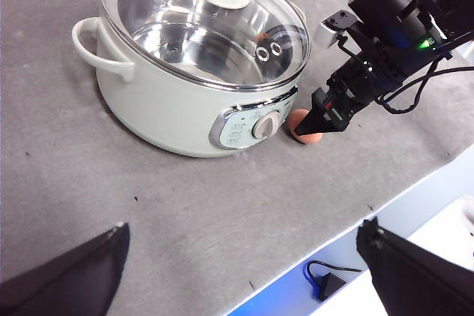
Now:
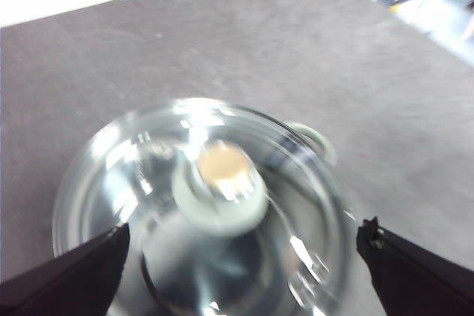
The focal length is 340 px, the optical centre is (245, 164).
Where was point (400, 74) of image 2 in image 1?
hidden
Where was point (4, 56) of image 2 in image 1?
out of view
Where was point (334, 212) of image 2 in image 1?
[299, 48]
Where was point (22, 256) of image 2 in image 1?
[46, 53]
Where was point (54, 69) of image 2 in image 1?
out of view
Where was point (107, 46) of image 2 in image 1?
out of view
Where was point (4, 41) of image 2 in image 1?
out of view
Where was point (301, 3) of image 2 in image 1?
out of view
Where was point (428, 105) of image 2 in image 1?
hidden
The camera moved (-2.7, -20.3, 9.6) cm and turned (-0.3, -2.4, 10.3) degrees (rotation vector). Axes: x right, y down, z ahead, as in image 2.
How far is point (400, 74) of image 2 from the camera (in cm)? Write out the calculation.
Match in image 1: hidden, so can't triangulate
Depth by eye ≈ 71.2 cm
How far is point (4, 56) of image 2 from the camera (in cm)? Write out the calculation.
Match in image 1: out of view, so can't triangulate
Depth by eye ≈ 53.6 cm
